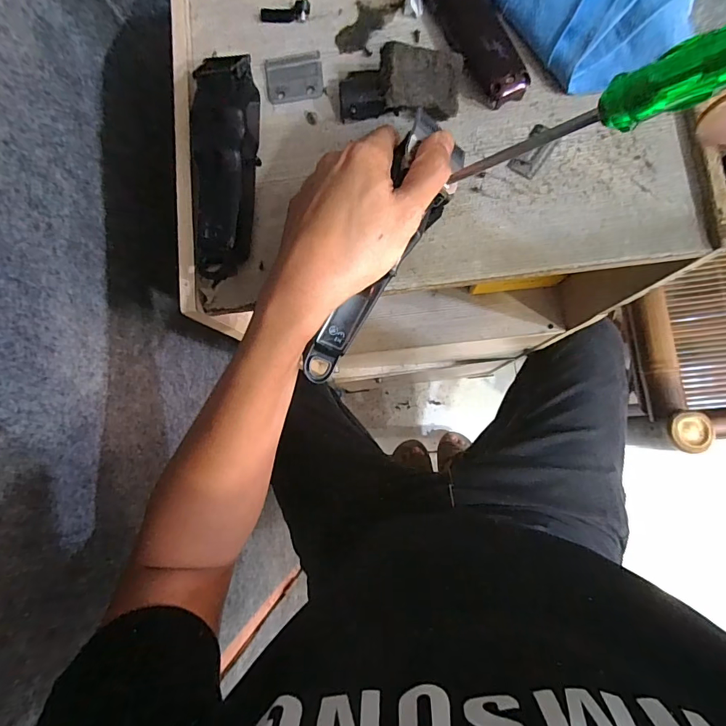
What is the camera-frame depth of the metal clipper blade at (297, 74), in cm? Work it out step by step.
Edge pixels: (265, 83), (322, 73)
Real size parallel to the image plane ≈ 4.8 cm
Size in pixels = √((322 - 265)² + (83 - 73)²) = 58 px
Focal length ≈ 420 px
Depth = focal length × real size / size in pixels = 420 × 4.8 / 58 = 34.8 cm
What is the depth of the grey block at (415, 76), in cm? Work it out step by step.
Edge pixels: (380, 74), (461, 74)
Real size parallel to the image plane ≈ 6.1 cm
Size in pixels = 461 - 380 = 81 px
Depth = focal length × real size / size in pixels = 420 × 6.1 / 81 = 31.6 cm
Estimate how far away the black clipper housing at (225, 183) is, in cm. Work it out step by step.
Edge pixels: (225, 56), (225, 279)
Real size parallel to the image plane ≈ 16.9 cm
Size in pixels = 279 - 56 = 223 px
Depth = focal length × real size / size in pixels = 420 × 16.9 / 223 = 31.8 cm
